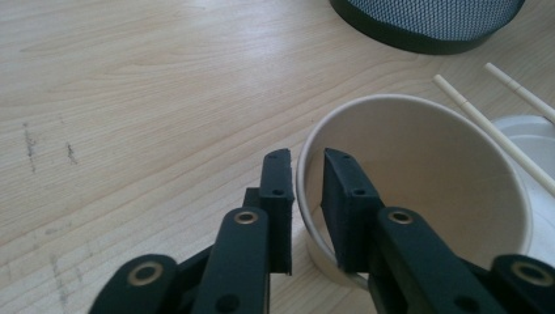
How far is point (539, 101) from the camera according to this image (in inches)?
9.90

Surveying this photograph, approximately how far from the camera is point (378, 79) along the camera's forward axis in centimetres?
24.8

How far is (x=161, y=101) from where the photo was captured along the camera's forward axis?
21.1 cm

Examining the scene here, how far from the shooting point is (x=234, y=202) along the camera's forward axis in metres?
0.174

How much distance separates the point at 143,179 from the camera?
176 mm

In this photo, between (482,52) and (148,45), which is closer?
(148,45)

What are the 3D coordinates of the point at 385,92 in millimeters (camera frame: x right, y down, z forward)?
(91, -55, 240)

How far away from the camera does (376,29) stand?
0.892 feet

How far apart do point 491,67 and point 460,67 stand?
32 millimetres

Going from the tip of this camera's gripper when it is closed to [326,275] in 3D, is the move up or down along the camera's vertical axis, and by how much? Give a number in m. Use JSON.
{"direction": "down", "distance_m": 0.058}

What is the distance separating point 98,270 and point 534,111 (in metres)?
0.346

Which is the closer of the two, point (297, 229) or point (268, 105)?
point (297, 229)

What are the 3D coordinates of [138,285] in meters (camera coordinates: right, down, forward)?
(-0.026, 0.024, 0.053)

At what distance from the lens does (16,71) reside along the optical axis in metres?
0.214

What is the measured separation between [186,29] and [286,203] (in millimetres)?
242

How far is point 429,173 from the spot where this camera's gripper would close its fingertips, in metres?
0.079

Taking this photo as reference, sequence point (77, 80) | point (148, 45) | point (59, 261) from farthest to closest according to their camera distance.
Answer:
point (148, 45), point (77, 80), point (59, 261)

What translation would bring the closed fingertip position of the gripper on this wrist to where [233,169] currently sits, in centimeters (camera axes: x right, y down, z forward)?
(-3.8, 0.0, 7.2)

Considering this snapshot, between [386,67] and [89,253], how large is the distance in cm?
26.3

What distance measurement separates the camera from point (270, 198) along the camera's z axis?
0.077 m

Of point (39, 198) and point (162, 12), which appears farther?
point (162, 12)

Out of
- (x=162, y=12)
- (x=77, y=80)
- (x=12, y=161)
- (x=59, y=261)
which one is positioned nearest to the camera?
(x=59, y=261)

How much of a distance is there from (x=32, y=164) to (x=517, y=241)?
0.802ft

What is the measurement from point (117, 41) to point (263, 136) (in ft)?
0.523

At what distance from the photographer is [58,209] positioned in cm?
16.1

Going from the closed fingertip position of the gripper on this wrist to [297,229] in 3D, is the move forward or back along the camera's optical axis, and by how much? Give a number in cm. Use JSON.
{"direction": "forward", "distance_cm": 5.8}

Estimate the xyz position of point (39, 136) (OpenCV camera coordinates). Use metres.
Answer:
(-0.156, -0.014, 0.185)
